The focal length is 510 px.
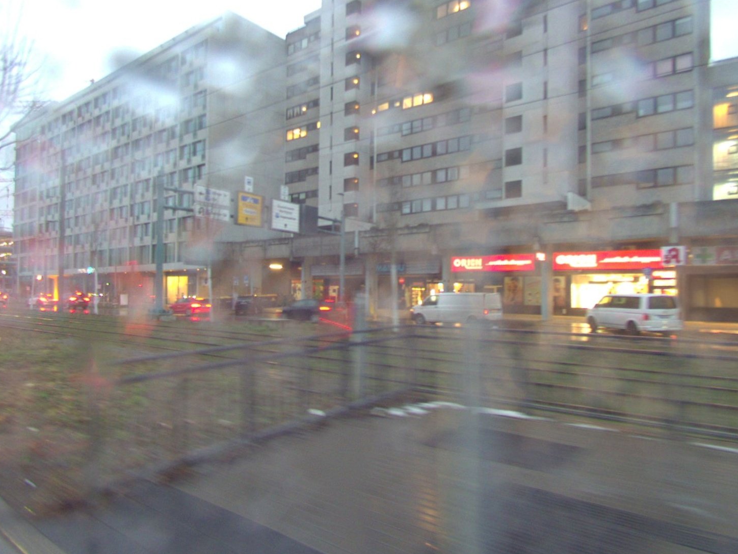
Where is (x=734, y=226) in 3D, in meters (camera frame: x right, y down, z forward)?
(18.45, -2.49, 27.65)

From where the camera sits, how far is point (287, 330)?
19.8 m

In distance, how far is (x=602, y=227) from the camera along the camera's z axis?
31187mm

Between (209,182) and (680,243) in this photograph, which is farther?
(680,243)

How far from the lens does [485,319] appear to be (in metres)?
28.6

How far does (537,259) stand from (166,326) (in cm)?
2289

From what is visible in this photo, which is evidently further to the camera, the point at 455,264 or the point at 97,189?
the point at 97,189

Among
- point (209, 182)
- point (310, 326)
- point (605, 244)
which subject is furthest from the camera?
point (605, 244)

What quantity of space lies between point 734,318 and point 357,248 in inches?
987

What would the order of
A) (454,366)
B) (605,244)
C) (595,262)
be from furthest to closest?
1. (605,244)
2. (595,262)
3. (454,366)

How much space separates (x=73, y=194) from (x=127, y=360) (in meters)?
79.4

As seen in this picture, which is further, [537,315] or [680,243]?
[537,315]

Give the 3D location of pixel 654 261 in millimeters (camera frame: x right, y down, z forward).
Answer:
(16347, -878, 30986)

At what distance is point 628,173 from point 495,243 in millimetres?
15469

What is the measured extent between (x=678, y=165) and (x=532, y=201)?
1111 cm

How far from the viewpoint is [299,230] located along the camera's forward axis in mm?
32466

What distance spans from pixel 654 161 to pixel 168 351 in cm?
4123

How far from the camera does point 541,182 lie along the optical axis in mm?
43895

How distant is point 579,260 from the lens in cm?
3328

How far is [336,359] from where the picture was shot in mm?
10940

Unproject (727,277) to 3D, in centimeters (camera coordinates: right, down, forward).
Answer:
(2540, 5, 3883)

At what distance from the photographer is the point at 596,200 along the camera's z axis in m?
43.7

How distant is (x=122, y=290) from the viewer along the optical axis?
70638mm
